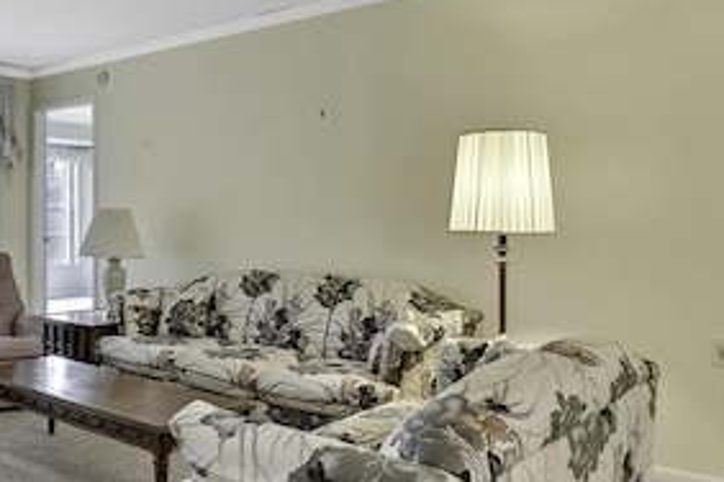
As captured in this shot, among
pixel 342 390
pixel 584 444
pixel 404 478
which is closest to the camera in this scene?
pixel 404 478

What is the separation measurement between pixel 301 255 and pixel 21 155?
292 centimetres

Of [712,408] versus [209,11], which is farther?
[209,11]

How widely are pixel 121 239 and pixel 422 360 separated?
2263 mm

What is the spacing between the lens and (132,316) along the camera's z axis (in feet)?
15.3

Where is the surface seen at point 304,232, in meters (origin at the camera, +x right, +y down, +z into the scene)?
(-0.36, -0.05, 4.83)

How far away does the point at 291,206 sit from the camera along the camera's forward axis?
192 inches

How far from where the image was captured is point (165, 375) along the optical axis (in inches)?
163

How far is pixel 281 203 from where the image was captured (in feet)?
16.2

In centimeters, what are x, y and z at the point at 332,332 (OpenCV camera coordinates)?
(-17, 48, 428)

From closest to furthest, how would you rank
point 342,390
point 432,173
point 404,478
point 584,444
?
1. point 404,478
2. point 584,444
3. point 342,390
4. point 432,173

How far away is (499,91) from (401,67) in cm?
58

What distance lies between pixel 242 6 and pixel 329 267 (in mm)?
1640

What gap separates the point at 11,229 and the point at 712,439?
16.6ft

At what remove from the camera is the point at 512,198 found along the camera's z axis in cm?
355

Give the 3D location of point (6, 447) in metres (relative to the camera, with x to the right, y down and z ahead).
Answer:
(-1.77, 1.03, 3.75)

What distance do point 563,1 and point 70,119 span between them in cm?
531

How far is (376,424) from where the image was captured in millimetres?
2812

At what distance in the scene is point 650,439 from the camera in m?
2.68

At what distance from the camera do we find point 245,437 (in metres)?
1.78

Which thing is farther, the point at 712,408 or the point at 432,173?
the point at 432,173

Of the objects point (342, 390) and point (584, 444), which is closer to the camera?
point (584, 444)

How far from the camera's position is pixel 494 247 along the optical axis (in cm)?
419
